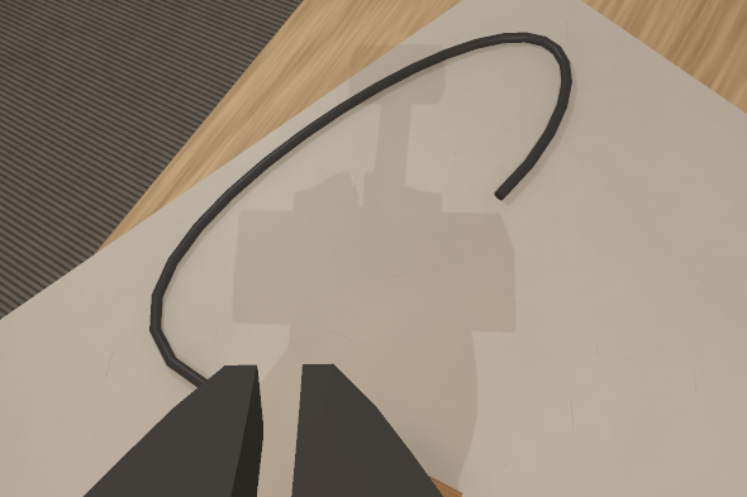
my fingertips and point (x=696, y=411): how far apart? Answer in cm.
Approx. 26.8 cm.

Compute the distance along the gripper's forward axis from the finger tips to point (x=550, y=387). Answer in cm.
Approx. 15.6 cm.

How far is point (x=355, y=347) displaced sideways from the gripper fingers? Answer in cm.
1.8 cm right.

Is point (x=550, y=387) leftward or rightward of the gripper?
Right.

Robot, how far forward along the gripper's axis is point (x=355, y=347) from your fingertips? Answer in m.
Approx. 0.184 m.

